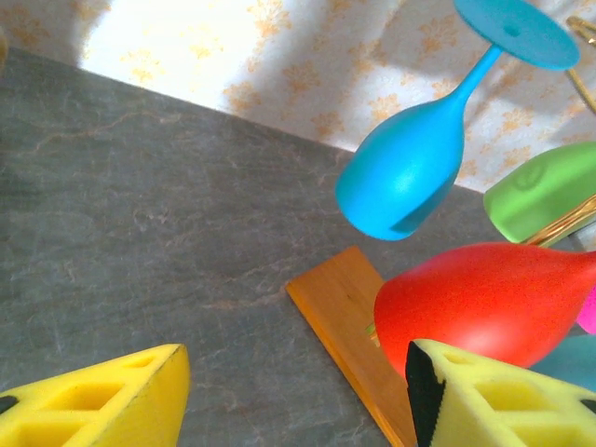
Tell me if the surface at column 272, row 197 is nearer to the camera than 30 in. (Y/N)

Y

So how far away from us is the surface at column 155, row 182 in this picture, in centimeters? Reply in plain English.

From where the picture was taken, the surface at column 155, row 182 is about 45.0 cm away.

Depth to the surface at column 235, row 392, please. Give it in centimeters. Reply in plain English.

From the viewpoint of this photo, the surface at column 235, row 392 is 35.4 cm away.

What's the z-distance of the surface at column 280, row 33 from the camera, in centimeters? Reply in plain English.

The surface at column 280, row 33 is at a depth of 47.5 cm.

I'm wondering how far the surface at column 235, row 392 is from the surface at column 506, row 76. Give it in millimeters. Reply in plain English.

The vector from the surface at column 506, row 76 to the surface at column 235, row 392 has a length of 559 mm.

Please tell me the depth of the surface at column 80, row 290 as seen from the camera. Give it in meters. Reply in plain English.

Looking through the camera, the surface at column 80, row 290 is about 0.350 m away.

